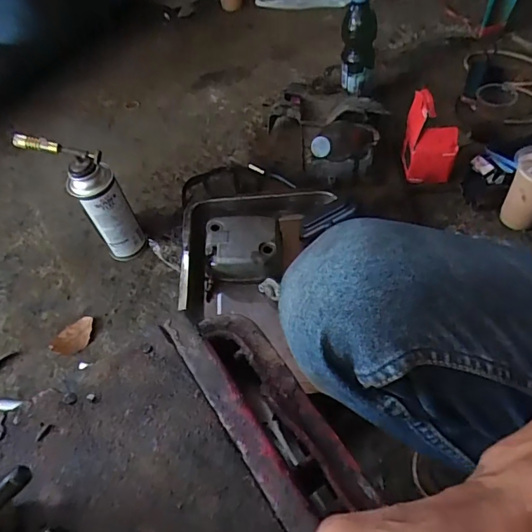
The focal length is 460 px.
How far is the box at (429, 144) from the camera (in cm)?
81.2
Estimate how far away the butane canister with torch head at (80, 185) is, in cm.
71.2
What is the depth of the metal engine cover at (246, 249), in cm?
72.1
